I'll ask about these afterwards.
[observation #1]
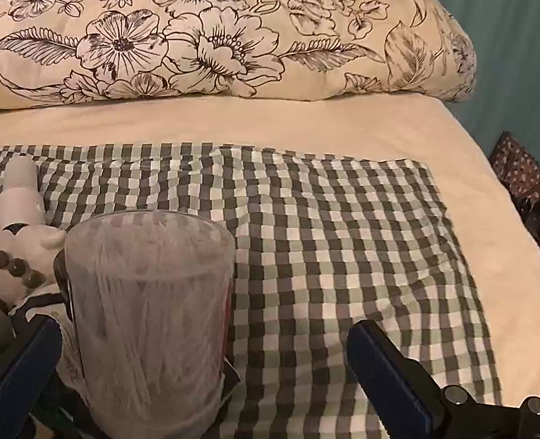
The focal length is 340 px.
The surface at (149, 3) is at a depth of 32.1 cm.
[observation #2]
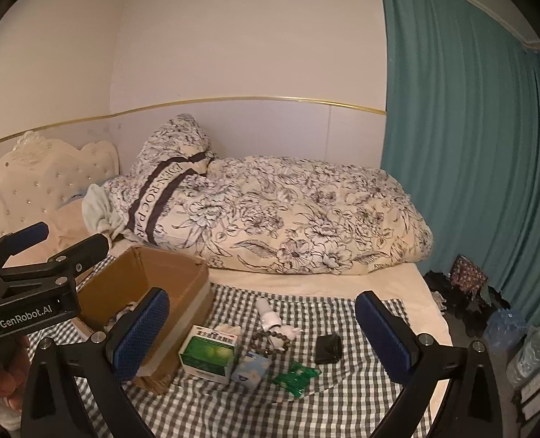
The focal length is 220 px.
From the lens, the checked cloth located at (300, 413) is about 27.5 cm away.
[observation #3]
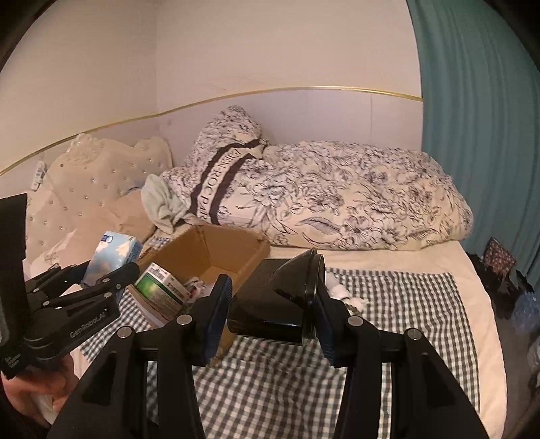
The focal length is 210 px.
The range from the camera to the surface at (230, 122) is 97.9 cm.
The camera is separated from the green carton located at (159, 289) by 34.4 cm.
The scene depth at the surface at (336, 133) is 113.7 cm.
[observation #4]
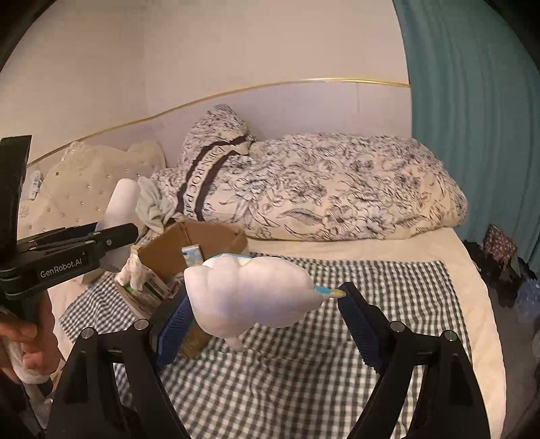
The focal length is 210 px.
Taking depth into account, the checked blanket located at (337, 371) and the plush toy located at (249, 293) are 32.9 cm apart.
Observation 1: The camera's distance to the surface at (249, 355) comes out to 19.0 cm.
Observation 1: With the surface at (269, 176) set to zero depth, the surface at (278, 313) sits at -7.2 cm.
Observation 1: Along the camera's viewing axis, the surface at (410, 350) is 19.4 cm out.
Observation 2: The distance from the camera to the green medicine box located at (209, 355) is 32.4 cm.
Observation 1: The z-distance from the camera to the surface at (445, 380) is 18.4 cm.
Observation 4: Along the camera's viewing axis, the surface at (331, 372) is 28.7 cm out.
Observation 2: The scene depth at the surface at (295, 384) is 32.5 cm.
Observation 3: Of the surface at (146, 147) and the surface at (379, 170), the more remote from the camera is the surface at (146, 147).
